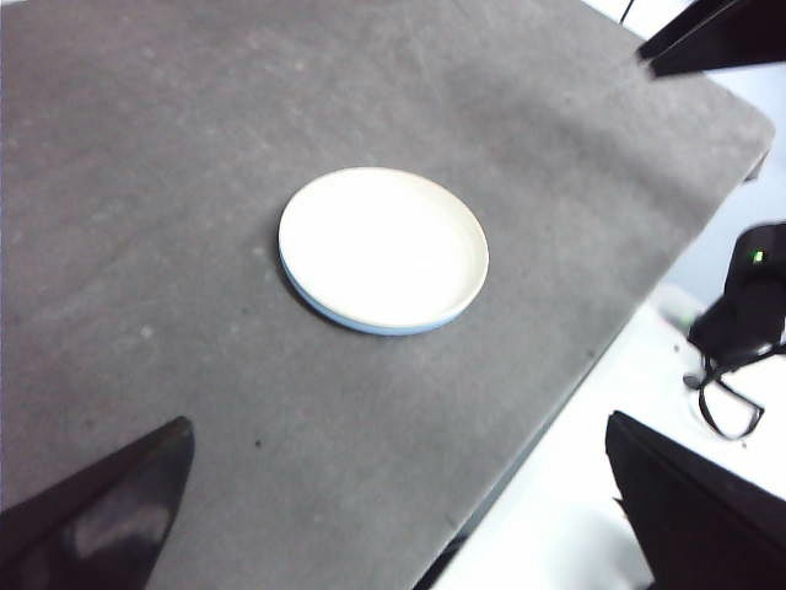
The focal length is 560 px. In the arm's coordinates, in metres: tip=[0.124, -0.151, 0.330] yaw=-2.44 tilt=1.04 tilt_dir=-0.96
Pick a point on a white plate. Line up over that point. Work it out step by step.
White plate: at (382, 248)
Spot straight below the gripper: below the image
Offset right in the image ≈ 0.024 m
Offset up in the image ≈ 0.333 m
Image right, in the arm's axes = (cos(yaw), sin(yaw)) = (cos(-2.44), sin(-2.44)) = (-0.764, -0.645)
Image up, in the arm's axes = (-sin(yaw), cos(yaw)) = (0.645, -0.764)
Move = offset right × image right + offset up × image up = 0.024 × (-0.764, -0.645) + 0.333 × (0.645, -0.764) = (0.196, -0.270) m
New position = tip + move = (0.124, -0.151) + (0.196, -0.270) = (0.320, -0.421) m
Length of the move = √(0.196² + (-0.270)²) = 0.334 m
Already lined up (within 0.02 m)? 0.334 ≥ 0.02, so no
